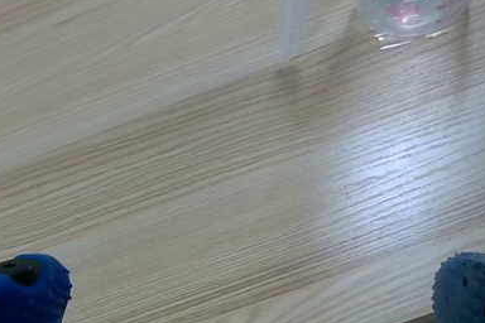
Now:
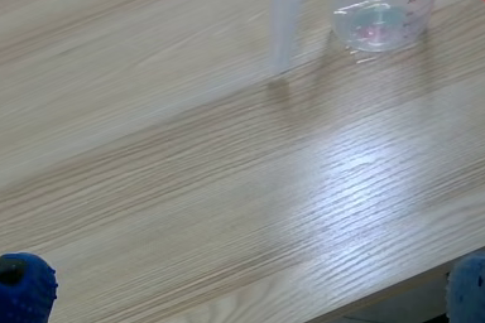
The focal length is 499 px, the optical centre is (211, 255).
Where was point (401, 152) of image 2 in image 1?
[417, 165]
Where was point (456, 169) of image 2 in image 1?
[479, 191]
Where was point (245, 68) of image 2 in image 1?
[253, 51]
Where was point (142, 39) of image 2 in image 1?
[145, 10]
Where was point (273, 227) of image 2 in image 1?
[263, 246]
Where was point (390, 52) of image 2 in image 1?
[422, 36]
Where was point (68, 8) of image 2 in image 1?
out of view
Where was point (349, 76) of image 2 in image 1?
[369, 66]
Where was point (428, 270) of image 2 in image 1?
[430, 313]
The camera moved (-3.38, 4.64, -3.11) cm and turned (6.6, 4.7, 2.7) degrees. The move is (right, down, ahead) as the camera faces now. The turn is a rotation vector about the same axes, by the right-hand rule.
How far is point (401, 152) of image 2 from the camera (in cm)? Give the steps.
Match in image 1: (417, 165)
Lens distortion: small
Without the rotation = (417, 165) rotated by (-6.6, -4.7, -2.7) degrees = (365, 217)
Parallax in y = 217 - 152 = 65 px
Pixels from centre = 217 - 255 = -38 px
Depth = (focal length × move down - pixels from centre × move ahead) / parallax = (499 × 4.64 - (-38) × (-3.11)) / 65 = (2315.36 - 118.18) / 65 = 2197.18 / 65 = 33.8 cm
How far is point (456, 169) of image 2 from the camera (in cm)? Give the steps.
Match in image 1: (479, 191)
Lens distortion: small
Without the rotation = (479, 191) rotated by (-6.6, -4.7, -2.7) degrees = (424, 239)
Parallax in y = 239 - 169 = 70 px
Pixels from centre = 239 - 255 = -16 px
Depth = (focal length × move down - pixels from centre × move ahead) / parallax = (499 × 4.64 - (-16) × (-3.11)) / 70 = (2315.36 - 49.76) / 70 = 2265.6 / 70 = 32.4 cm
